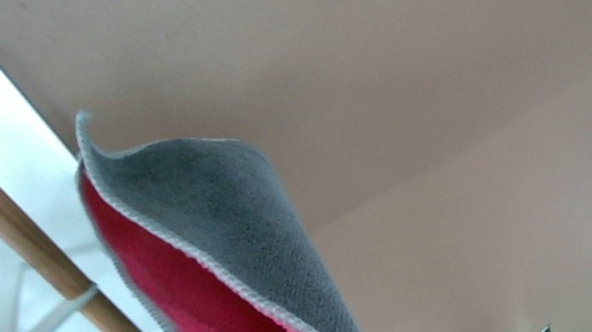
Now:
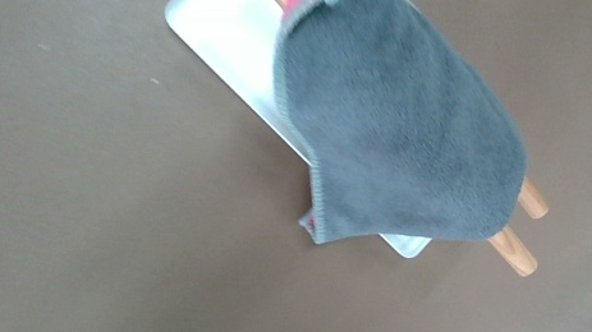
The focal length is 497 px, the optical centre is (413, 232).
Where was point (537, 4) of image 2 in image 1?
[303, 181]
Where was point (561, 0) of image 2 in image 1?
[331, 181]
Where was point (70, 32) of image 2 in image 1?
out of view
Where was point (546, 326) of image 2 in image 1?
out of view
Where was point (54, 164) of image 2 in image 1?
out of view
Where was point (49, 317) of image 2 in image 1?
out of view
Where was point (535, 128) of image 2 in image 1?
hidden
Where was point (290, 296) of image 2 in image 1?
out of view
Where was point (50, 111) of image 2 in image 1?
out of view
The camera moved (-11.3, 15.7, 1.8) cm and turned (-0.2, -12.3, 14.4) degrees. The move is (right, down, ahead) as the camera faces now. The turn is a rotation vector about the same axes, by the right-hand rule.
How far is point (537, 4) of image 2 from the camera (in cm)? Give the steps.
In image 1: (303, 181)
Lens distortion: small
With the camera's turn undone = (303, 181) rotated by (0.2, 12.3, -14.4) degrees = (401, 196)
Parallax in y = 196 - 4 = 192 px
Pixels from centre = 196 - 232 = -36 px
Depth = (focal length * move down - pixels from centre * move ahead) / parallax = (497 * 15.7 - (-36) * 1.8) / 192 = (7802.9 - (-64.8)) / 192 = 7867.7 / 192 = 41.0 cm
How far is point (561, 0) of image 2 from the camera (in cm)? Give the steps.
In image 1: (331, 181)
Lens distortion: small
With the camera's turn undone = (331, 181) rotated by (0.2, 12.3, -14.4) degrees = (427, 188)
Parallax in y = 188 - 0 = 188 px
Pixels from centre = 188 - 232 = -44 px
Depth = (focal length * move down - pixels from centre * move ahead) / parallax = (497 * 15.7 - (-44) * 1.8) / 188 = (7802.9 - (-79.2)) / 188 = 7882.1 / 188 = 41.9 cm
